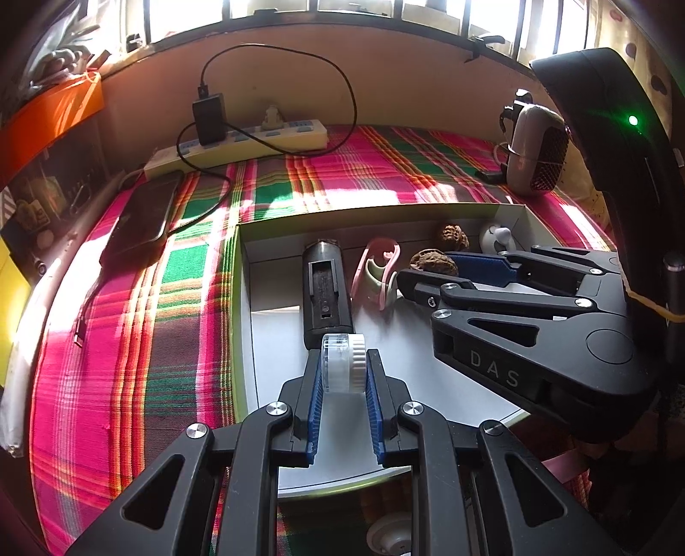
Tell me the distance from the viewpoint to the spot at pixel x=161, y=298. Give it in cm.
Close to 15.6 cm.

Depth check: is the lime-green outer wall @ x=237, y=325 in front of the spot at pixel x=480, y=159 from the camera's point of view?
yes

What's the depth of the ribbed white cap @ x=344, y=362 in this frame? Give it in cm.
Somewhere near 10.6 cm.

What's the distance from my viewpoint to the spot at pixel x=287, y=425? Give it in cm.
Approximately 7.5 cm.

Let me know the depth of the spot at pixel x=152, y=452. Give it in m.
I'd say 0.094 m.

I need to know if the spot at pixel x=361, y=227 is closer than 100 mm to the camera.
no

